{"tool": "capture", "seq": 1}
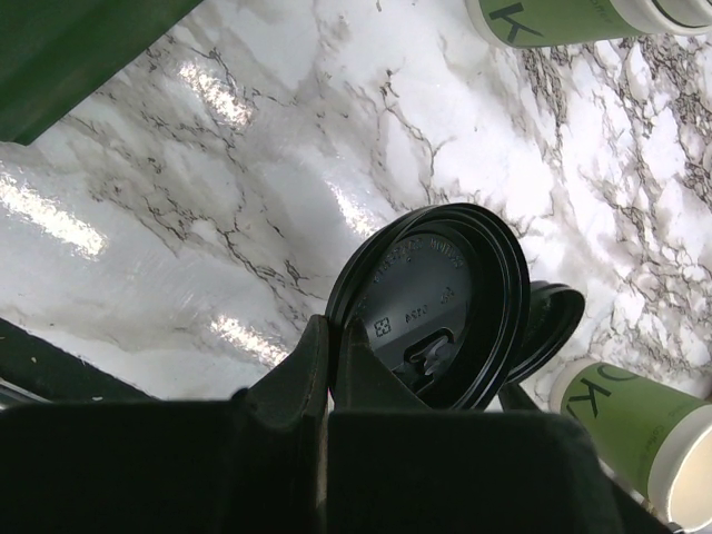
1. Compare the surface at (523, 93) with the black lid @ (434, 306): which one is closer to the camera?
black lid @ (434, 306)
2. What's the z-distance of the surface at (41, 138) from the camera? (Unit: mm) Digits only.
189
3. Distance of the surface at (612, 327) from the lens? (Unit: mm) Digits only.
375
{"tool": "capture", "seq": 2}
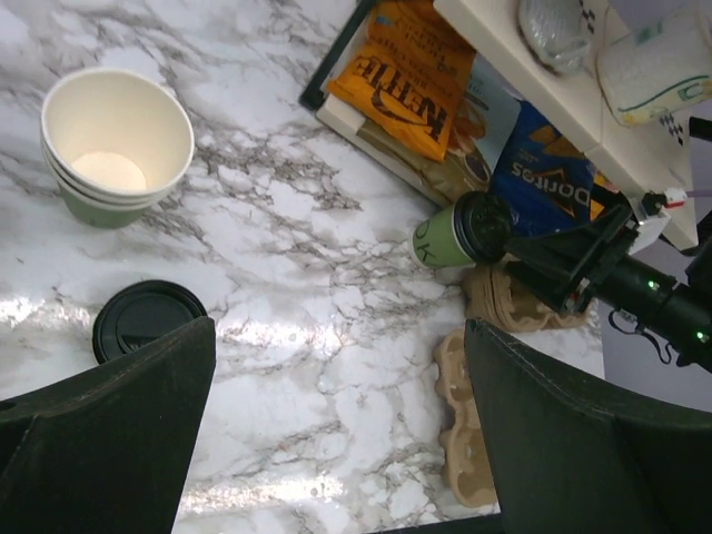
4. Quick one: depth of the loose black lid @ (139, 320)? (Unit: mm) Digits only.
371
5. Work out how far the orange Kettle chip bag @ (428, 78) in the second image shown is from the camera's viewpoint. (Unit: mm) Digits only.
570
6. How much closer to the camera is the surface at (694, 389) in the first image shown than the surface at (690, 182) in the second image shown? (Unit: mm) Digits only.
142
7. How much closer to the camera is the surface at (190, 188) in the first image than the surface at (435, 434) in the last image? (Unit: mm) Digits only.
339
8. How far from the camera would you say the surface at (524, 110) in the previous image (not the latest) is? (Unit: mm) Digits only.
281
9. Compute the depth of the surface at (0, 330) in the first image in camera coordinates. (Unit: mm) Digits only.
202
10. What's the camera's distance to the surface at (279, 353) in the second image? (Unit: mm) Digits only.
461
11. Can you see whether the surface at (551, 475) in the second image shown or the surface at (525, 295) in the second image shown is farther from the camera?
surface at (525, 295) in the second image shown
